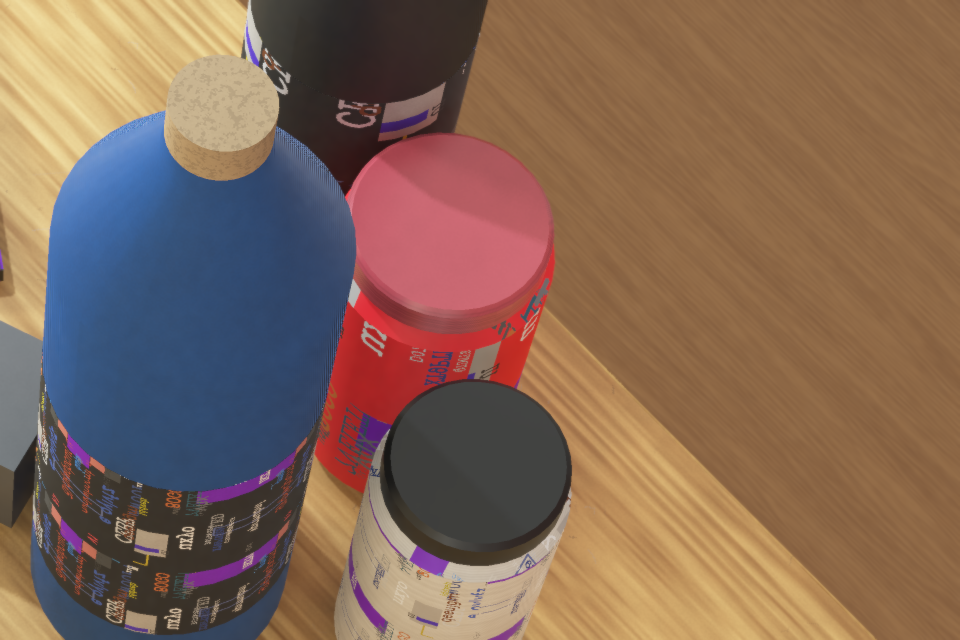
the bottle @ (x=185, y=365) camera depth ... 102 cm
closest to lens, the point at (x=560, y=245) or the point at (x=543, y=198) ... The point at (x=543, y=198)
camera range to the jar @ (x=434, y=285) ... 114 cm
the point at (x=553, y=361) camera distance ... 130 cm
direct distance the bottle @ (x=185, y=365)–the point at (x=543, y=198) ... 19 cm
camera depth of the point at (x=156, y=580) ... 115 cm
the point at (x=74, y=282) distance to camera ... 102 cm
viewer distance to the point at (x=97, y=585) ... 117 cm
